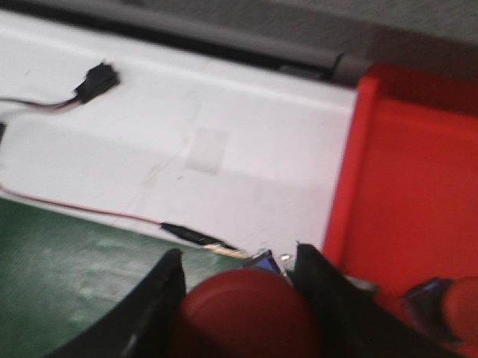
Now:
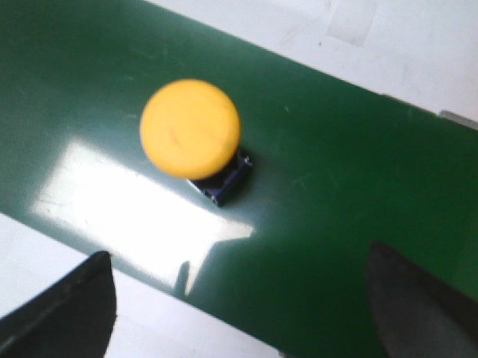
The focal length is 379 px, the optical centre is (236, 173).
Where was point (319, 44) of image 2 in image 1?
[179, 178]
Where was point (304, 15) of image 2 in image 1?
[164, 154]
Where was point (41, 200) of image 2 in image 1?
out of view
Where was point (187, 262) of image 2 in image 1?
out of view
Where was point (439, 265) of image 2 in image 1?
out of view
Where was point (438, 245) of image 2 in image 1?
out of view
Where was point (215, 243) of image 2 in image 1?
out of view
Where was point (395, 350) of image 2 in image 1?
on the gripper
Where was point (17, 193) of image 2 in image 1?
out of view
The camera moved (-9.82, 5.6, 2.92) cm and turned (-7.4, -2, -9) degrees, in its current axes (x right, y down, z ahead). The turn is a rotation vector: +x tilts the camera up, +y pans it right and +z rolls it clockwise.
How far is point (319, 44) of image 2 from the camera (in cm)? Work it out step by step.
Same point in image 1: (179, 178)
Lens distortion: small
Without the rotation = (179, 178) rotated by (7.4, 2, 9) degrees = (196, 121)
Shift in x = 196 - 319 = -123 px
Pixels from centre = 196 - 236 = -40 px
Depth = (focal length * move right - pixels from centre * move ahead) / shift = (379 * (-9.82) - (-40) * 2.92) / (-123) = (-3721.78 - (-116.8)) / (-123) = -3604.98 / (-123) = 29.3 cm
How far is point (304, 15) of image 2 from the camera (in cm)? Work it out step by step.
Same point in image 1: (164, 154)
Lens distortion: small
Without the rotation = (164, 154) rotated by (7.4, 2, 9) degrees = (184, 95)
Shift in x = 184 - 304 = -120 px
Pixels from centre = 184 - 236 = -52 px
Depth = (focal length * move right - pixels from centre * move ahead) / shift = (379 * (-9.82) - (-52) * 2.92) / (-120) = (-3721.78 - (-151.84)) / (-120) = -3569.94 / (-120) = 29.7 cm
